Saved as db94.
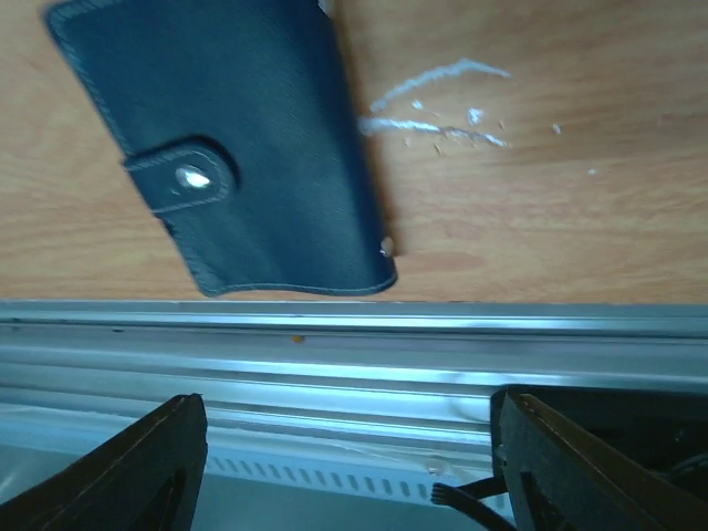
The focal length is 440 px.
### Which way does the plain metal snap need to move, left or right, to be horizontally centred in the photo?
right

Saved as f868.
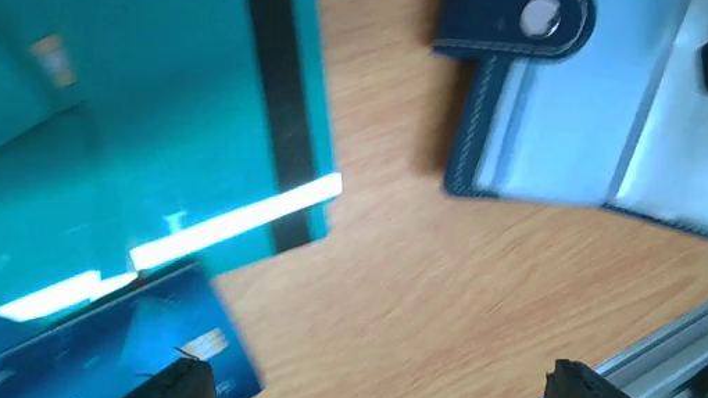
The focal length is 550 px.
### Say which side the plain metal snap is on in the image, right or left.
right

